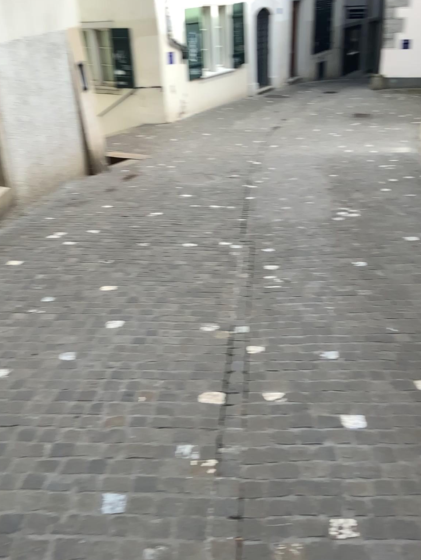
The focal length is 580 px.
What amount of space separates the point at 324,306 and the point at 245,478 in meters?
1.78

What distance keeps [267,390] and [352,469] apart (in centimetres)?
69

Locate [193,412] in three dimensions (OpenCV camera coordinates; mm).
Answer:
(-78, 619, 2741)

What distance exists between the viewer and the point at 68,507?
2.14 m

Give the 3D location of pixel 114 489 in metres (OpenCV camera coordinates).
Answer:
(-0.36, 0.79, 2.24)

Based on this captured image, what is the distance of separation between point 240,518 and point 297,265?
9.12ft

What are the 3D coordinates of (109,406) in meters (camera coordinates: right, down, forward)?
(-0.48, 0.60, 2.78)

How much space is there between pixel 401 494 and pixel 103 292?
8.50 feet

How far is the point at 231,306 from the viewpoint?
3931 millimetres

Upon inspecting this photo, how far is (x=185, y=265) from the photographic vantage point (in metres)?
4.73

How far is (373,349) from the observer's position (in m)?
3.24

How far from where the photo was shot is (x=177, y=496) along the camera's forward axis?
2202 mm

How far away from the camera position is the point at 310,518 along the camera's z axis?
207cm

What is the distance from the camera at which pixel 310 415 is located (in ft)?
8.78

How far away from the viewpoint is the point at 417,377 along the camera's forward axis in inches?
116

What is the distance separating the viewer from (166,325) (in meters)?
3.67
